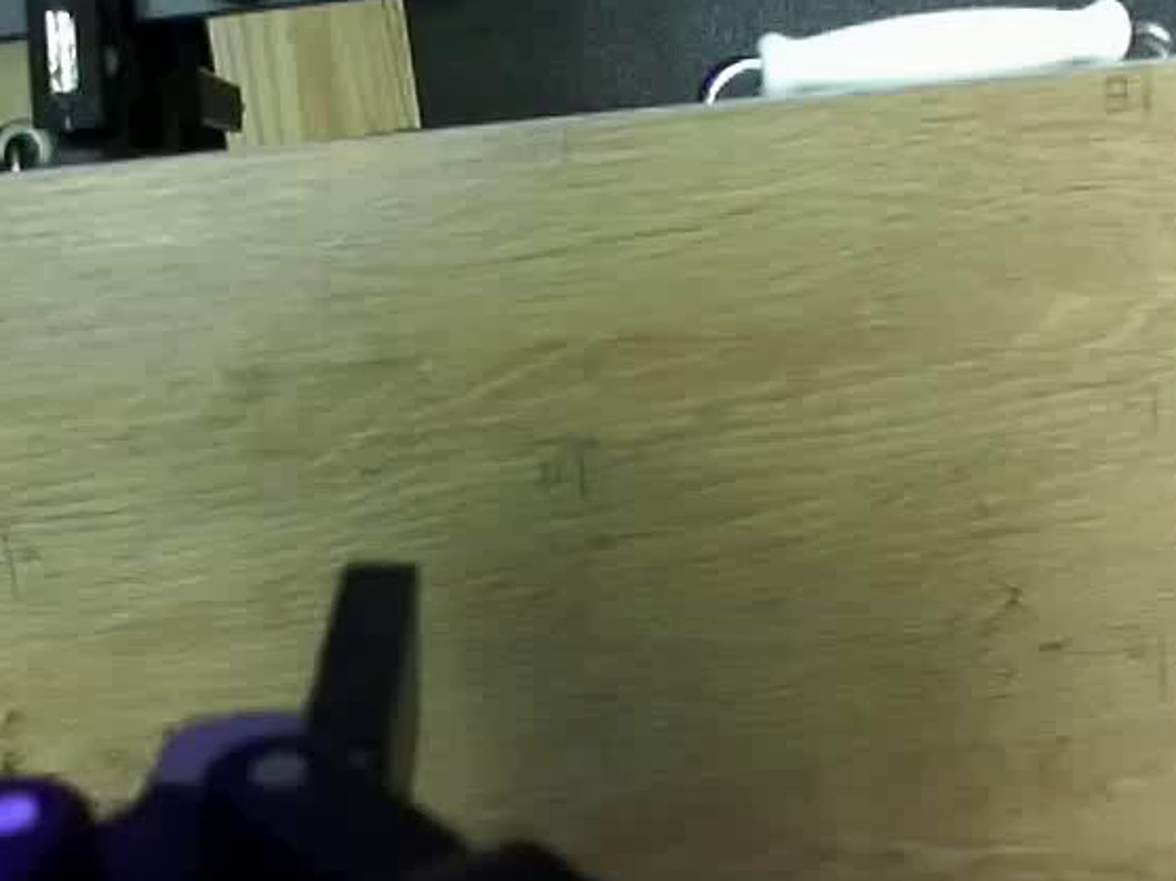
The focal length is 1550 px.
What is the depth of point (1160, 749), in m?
0.38
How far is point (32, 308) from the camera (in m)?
0.33
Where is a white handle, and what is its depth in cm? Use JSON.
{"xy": [964, 43], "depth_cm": 36.5}
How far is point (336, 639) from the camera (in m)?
0.14
